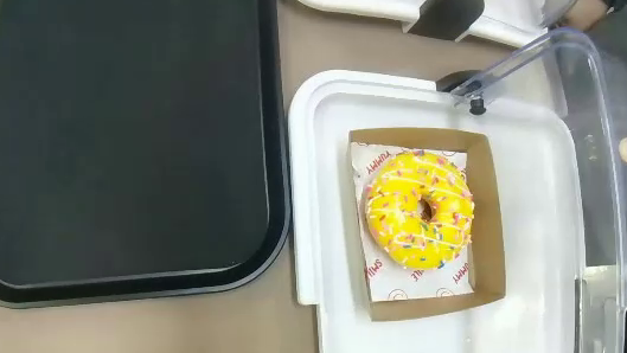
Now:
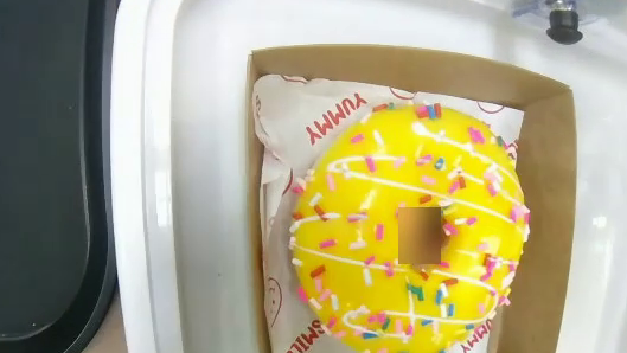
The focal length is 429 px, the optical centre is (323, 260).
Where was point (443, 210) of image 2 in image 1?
[431, 194]
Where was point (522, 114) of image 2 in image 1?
[465, 154]
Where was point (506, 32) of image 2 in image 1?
[454, 114]
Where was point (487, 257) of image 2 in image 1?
[454, 213]
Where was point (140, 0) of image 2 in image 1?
[300, 107]
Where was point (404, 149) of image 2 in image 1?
[411, 167]
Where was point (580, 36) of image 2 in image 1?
[485, 110]
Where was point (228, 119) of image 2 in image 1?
[335, 160]
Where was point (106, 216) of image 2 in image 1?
[279, 204]
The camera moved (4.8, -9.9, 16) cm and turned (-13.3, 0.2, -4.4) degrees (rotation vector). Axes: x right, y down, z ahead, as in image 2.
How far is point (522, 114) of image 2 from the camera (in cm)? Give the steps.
In image 1: (465, 154)
Lens distortion: too large to triangulate
Depth by eye ≈ 16.3 cm
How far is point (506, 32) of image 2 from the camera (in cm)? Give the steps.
In image 1: (454, 114)
Lens distortion: too large to triangulate
Depth by eye ≈ 15.5 cm
